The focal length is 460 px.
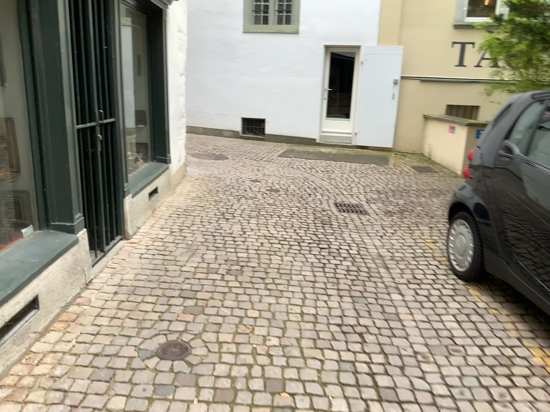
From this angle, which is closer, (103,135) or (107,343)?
(107,343)

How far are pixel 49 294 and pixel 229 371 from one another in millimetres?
1134

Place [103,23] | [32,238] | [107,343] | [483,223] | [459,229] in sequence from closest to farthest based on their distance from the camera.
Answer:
1. [107,343]
2. [32,238]
3. [103,23]
4. [483,223]
5. [459,229]

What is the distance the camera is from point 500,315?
3244mm

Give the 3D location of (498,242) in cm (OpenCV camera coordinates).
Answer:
(167, 27, 336)

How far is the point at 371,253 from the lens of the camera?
446 cm

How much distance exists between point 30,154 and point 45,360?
4.03ft

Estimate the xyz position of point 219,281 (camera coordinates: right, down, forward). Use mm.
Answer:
(-396, 578, 3539)

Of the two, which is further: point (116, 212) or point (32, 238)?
point (116, 212)

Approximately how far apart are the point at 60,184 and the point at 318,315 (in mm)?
1898

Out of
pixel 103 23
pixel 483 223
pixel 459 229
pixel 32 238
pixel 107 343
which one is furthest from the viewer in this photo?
pixel 459 229

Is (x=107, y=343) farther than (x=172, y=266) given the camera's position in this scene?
No

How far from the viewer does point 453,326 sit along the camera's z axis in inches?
121

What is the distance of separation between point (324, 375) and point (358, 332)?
565mm

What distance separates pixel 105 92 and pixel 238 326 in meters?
2.01

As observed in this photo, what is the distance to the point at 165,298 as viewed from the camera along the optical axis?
318cm

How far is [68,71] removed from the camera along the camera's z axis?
9.32 feet

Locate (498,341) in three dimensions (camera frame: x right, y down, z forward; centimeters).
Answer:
(145, 86, 292)

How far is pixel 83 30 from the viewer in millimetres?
3061

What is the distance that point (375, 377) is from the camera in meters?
2.48

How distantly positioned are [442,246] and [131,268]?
305 centimetres

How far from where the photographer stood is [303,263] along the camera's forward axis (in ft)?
13.3

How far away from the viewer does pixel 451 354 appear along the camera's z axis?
9.06 ft
